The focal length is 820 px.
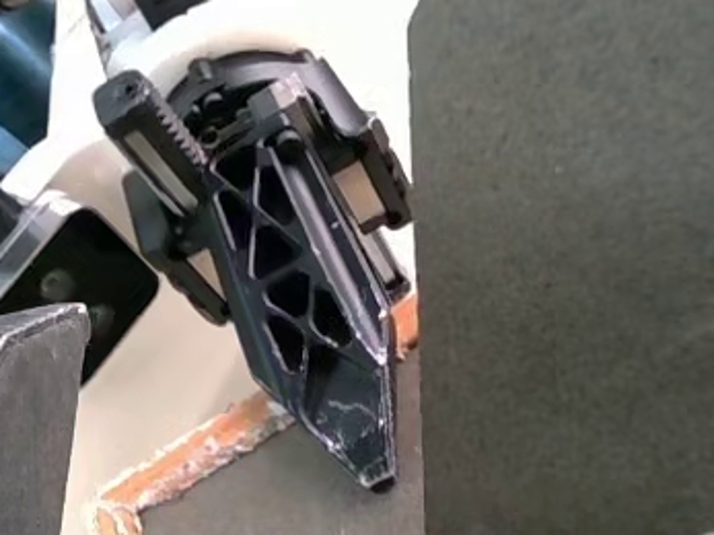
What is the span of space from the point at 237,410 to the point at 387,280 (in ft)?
0.276

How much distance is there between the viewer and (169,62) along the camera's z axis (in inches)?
7.13

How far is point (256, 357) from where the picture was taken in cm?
14.6

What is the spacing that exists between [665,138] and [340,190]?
4.48 inches

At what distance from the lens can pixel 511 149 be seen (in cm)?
6.7

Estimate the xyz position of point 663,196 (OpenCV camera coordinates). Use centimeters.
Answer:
(2.3, -0.5, 6.4)

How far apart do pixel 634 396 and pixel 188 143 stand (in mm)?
112

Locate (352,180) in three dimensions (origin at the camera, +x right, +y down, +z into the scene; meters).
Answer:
(-0.001, -0.019, 0.178)

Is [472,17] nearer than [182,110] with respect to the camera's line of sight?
Yes

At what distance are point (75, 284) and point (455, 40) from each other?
13.7 cm

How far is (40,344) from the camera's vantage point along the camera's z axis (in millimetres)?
81

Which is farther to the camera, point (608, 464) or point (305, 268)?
point (305, 268)

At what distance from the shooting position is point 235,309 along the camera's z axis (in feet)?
0.509

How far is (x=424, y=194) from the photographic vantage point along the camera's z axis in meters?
0.072

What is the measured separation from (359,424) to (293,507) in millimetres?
91

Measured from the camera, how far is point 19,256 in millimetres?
181

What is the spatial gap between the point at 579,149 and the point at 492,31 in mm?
11

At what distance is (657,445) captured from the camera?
0.227ft

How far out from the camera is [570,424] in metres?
0.071

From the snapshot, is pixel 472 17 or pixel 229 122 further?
pixel 229 122

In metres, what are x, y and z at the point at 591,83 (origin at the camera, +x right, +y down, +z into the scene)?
(0.018, -0.014, 0.065)
